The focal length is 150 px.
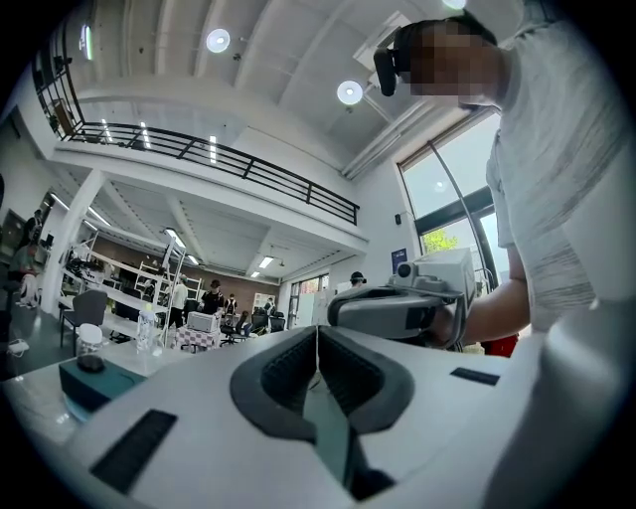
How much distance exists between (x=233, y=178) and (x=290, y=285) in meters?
4.369

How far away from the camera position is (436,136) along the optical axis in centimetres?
221.8

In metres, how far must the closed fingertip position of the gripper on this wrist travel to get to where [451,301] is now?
0.123

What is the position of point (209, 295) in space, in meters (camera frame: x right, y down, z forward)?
(-2.222, 0.878, 2.653)

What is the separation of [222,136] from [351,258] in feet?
13.752

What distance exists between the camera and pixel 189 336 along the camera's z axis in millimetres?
1709

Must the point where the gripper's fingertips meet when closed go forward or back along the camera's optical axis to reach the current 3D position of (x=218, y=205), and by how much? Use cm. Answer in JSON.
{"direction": "forward", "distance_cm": 182.1}

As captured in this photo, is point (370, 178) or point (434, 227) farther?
point (370, 178)

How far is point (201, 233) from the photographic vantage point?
331.6cm

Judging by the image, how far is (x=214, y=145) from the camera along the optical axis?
7.055 feet

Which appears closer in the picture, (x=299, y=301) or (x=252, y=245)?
(x=252, y=245)

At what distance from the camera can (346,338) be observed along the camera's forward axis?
0.083m

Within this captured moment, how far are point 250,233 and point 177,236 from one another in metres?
1.914

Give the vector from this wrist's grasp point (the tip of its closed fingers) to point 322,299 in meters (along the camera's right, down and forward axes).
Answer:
(0.113, 0.989, 3.165)

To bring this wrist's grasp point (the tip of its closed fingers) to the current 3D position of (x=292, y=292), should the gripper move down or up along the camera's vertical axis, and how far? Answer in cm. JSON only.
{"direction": "down", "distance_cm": 146.0}

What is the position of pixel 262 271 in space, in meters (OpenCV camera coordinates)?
(-2.047, 0.705, 5.468)

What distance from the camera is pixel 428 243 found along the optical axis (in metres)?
2.365

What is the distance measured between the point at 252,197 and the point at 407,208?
9.063 ft

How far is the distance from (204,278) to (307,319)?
171.20 inches

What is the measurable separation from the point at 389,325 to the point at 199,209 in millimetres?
3532

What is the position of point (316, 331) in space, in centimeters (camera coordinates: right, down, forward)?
(0.0, 5.7, 10.2)

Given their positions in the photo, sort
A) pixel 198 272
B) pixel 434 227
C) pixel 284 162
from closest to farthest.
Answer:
pixel 434 227, pixel 284 162, pixel 198 272

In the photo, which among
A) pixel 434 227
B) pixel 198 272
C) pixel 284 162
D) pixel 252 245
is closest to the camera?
pixel 434 227

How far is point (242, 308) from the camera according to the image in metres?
5.046

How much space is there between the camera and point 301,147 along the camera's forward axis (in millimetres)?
3333

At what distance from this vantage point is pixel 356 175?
3.828 meters
